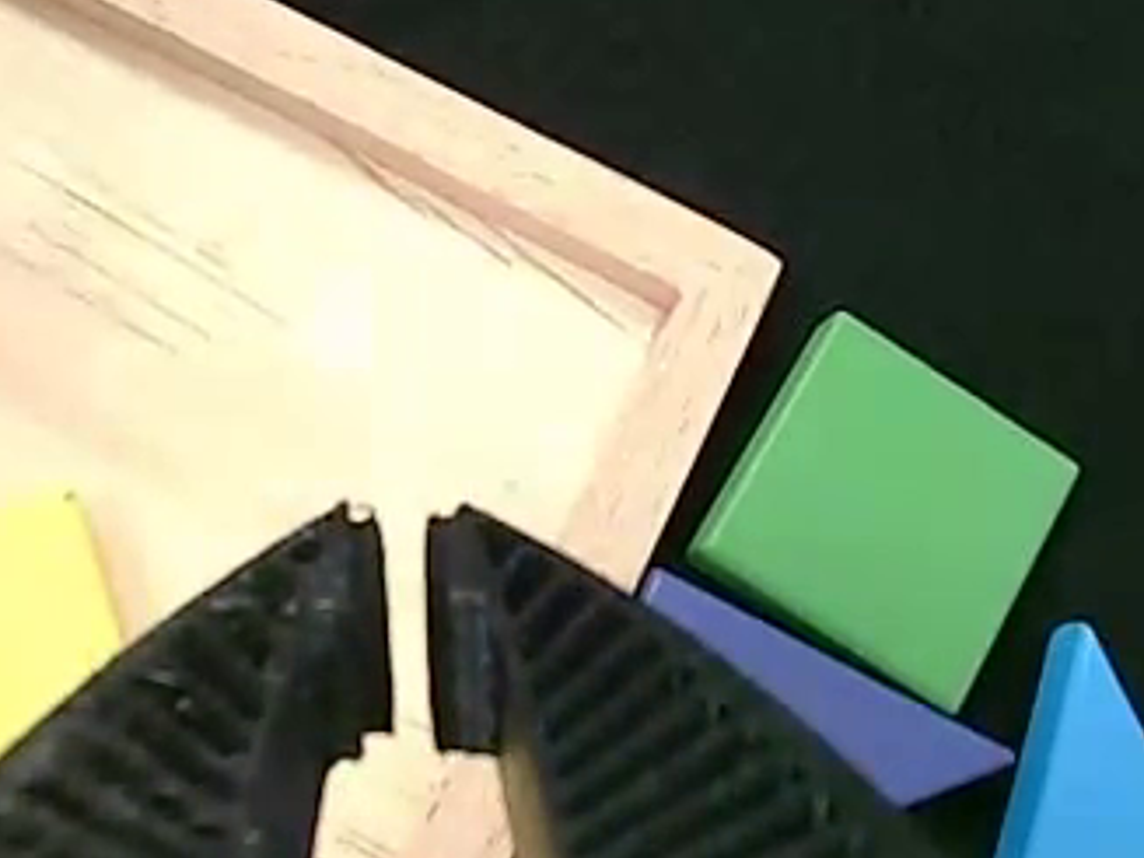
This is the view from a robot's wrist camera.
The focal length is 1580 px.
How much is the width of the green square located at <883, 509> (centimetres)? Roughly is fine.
Approximately 4 cm.
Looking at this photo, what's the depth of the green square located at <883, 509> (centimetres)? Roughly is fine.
19 cm or so.
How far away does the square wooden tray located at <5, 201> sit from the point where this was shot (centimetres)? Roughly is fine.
Maybe 19 cm.
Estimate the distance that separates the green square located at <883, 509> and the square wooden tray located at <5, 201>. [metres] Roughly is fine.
I'd say 0.11 m.
